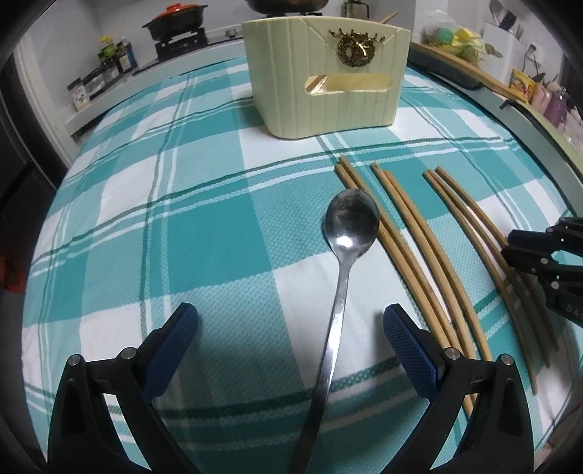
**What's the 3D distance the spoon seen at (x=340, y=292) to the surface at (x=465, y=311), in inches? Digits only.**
3.6

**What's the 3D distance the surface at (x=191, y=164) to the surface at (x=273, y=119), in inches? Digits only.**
3.7

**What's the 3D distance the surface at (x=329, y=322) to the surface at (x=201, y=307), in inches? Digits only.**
3.0

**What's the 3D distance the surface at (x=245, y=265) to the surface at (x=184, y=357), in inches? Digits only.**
2.8

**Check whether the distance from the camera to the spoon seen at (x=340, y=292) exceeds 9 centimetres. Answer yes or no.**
yes

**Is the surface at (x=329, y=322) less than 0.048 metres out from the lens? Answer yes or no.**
no

